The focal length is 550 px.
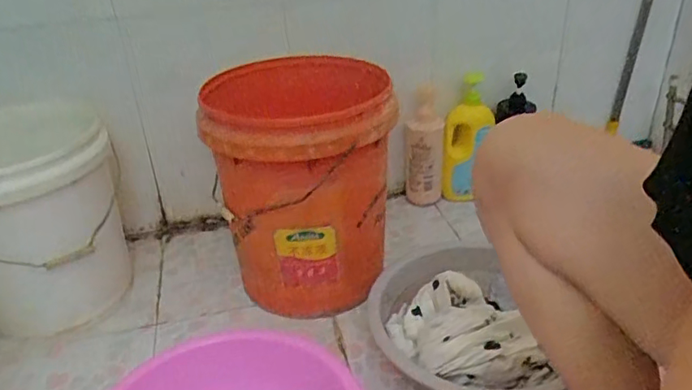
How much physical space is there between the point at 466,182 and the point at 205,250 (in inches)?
23.18

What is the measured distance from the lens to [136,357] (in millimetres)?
871

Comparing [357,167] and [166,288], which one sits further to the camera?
[166,288]

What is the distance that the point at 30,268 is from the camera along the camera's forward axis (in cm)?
80.7

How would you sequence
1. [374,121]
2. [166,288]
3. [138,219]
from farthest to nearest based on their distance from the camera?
[138,219], [166,288], [374,121]

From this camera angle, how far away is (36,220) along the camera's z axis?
0.791 meters

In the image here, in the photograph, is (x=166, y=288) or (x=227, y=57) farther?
(x=166, y=288)

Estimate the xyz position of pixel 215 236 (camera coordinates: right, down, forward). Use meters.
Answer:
(-0.283, 0.089, 1.184)

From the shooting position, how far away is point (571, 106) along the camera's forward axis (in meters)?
1.247

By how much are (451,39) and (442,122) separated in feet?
0.616

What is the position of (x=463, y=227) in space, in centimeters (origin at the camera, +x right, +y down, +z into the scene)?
(24.6, 6.9, 114.6)

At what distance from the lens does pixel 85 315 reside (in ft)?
2.976

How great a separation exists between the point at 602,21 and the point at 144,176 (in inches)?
40.09

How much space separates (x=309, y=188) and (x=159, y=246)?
0.499m

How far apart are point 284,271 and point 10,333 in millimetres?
457

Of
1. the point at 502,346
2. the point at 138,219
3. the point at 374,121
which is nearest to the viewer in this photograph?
the point at 502,346

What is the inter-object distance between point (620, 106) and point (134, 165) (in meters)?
1.057

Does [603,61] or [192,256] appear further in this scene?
[603,61]

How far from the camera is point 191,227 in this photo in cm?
117.7

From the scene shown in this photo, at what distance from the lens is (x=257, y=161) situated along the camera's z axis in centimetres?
73.0

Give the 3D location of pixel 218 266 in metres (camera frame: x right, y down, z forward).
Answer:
(-0.258, 0.146, 1.107)

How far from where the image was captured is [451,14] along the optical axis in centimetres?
102.4

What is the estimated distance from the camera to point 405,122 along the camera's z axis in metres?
1.108
